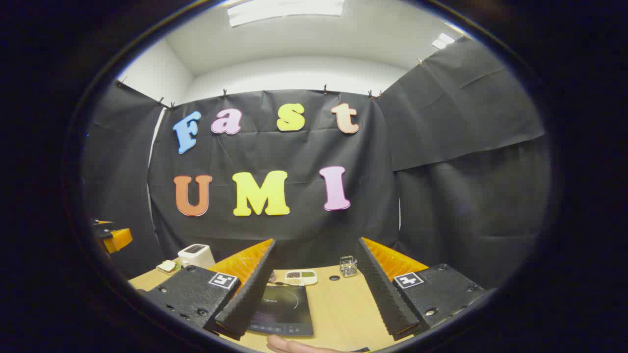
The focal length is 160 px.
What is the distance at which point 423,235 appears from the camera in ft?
2.370

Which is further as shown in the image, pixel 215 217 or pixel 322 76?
pixel 322 76

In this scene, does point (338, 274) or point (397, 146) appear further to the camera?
point (397, 146)

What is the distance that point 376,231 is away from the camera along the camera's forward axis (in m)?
0.942

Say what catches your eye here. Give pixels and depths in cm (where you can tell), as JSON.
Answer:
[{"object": "cooktop", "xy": [284, 309]}, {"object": "small food tray", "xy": [300, 277], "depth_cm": 65.4}, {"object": "wire holder", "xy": [348, 266]}]

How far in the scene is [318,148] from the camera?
3.388 ft

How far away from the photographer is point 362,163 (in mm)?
1035

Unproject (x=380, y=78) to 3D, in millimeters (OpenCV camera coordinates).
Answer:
(735, -1297, 1303)

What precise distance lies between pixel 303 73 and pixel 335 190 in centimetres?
130.7

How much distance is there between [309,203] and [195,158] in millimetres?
867

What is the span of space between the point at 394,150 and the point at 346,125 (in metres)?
0.412

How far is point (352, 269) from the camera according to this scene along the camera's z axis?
0.635m

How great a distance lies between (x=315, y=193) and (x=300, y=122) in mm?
584

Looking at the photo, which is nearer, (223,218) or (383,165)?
(223,218)

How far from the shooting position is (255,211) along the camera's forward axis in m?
0.913

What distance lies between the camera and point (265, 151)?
3.277ft

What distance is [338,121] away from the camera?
109.1 centimetres

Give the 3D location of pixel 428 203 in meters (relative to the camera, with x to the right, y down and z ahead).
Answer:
(0.638, 0.150, 0.716)
